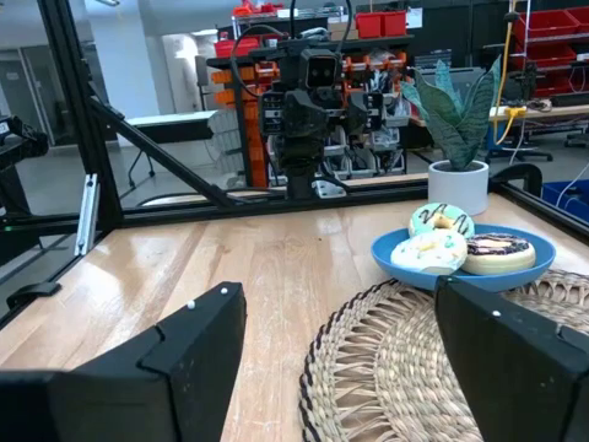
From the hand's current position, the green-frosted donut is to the right.
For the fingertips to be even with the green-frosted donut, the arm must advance 0.395 m.
